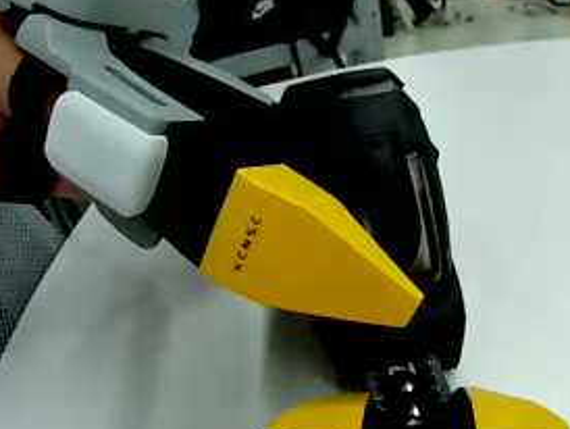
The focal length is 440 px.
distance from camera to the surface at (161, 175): 101 millimetres.
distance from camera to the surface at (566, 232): 185 millimetres.
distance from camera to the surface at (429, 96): 390 millimetres.
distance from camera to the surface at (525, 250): 185 millimetres.
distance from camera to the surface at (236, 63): 1120 millimetres.
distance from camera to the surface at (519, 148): 265 millimetres.
